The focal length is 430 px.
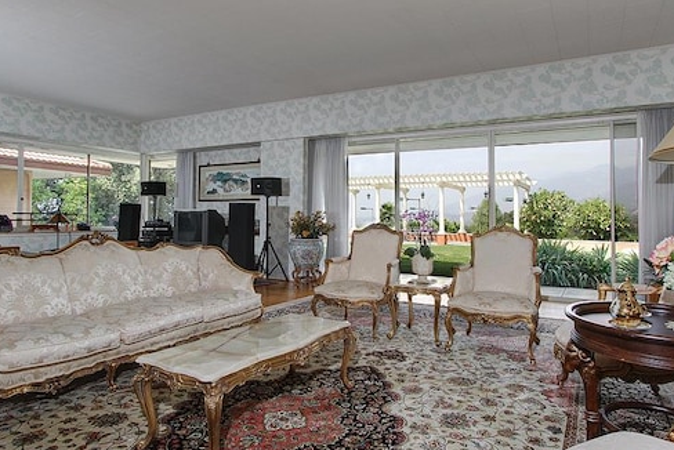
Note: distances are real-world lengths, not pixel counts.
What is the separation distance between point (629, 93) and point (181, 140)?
7172 millimetres

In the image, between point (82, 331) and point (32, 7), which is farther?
point (32, 7)

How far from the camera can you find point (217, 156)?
8.58 metres

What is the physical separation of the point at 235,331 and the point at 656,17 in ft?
14.9

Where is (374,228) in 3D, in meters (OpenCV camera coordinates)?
(0.42, 0.04, 4.71)

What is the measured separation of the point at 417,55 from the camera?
4.92 m

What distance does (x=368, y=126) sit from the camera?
634cm

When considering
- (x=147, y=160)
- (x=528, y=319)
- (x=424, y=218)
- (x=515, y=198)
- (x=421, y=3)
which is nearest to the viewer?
(x=528, y=319)

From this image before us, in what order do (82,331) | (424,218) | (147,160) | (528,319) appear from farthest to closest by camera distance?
(147,160) → (424,218) → (528,319) → (82,331)

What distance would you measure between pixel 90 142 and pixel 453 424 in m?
8.03

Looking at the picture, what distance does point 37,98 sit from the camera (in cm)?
709

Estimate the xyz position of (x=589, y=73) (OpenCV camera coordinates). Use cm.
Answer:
(291, -174, 484)

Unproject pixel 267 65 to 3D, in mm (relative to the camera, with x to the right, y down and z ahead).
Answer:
(-847, -1957, 5406)

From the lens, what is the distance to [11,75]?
5.93m

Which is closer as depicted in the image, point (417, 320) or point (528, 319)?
point (528, 319)

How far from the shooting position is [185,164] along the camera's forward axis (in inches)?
344

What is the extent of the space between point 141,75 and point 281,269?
3.52m

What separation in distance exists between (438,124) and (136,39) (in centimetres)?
370

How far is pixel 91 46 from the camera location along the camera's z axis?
486cm

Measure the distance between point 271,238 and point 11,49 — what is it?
413 cm

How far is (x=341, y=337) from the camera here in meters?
2.73

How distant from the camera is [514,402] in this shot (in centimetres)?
245

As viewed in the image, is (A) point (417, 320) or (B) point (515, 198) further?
(B) point (515, 198)
